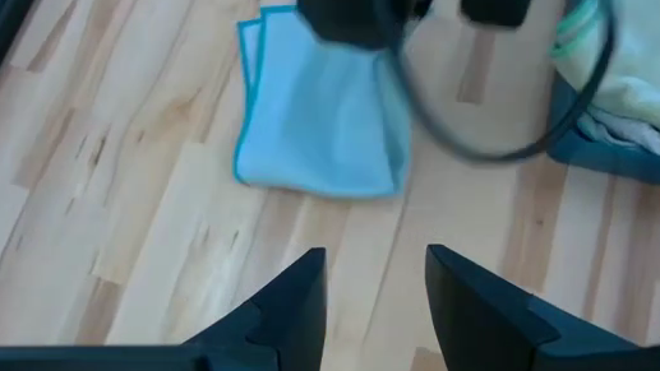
> I need the approach-axis distance from the fingertips to the cloth located at (324, 139).
around 29.0 cm
> lateral delta fingertips to the cloth located at (324, 139)
left by 2.2 cm
